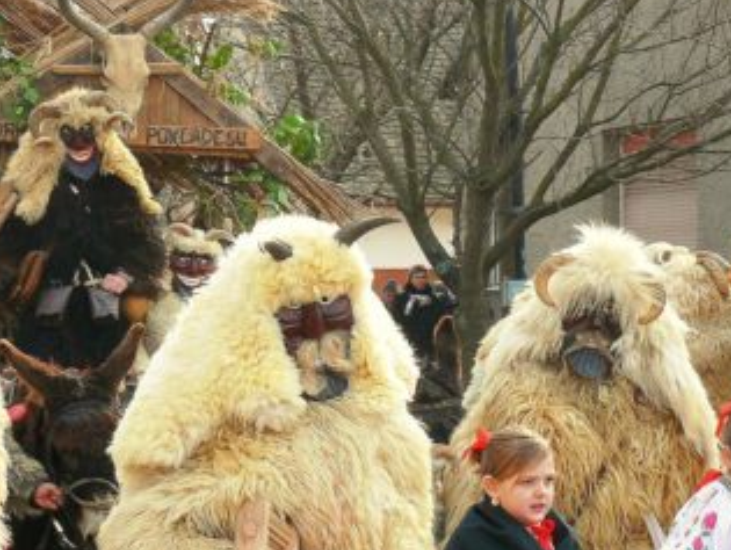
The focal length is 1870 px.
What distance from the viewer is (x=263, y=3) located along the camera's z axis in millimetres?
10992

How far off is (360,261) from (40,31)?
5.73 m

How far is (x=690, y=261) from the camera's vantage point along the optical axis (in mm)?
11024

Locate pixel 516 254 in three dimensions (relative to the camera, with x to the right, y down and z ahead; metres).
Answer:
(1.29, -0.18, 16.14)

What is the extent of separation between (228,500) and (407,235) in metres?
31.2

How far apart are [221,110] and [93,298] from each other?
1.47m

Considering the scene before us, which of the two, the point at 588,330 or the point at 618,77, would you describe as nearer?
the point at 588,330

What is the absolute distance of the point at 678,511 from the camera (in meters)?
6.13

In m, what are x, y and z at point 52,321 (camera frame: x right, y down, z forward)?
(-1.64, 0.24, 9.74)

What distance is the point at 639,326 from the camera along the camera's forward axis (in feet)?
21.2

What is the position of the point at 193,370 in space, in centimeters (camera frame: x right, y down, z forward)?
(-48, 26, 516)

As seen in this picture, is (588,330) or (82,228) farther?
(82,228)

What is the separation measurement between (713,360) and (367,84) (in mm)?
3549

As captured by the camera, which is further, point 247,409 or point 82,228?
point 82,228

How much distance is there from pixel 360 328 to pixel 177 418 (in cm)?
63

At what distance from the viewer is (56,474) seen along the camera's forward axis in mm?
9010

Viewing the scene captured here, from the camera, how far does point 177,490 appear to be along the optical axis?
5016 millimetres

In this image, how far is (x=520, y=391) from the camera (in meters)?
6.50

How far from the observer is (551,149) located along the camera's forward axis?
20405mm

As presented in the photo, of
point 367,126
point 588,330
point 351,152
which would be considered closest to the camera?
point 588,330

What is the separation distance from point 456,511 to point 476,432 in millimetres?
432

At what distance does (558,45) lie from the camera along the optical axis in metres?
12.2

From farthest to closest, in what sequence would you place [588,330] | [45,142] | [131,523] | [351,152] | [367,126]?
[351,152] > [367,126] > [45,142] > [588,330] > [131,523]
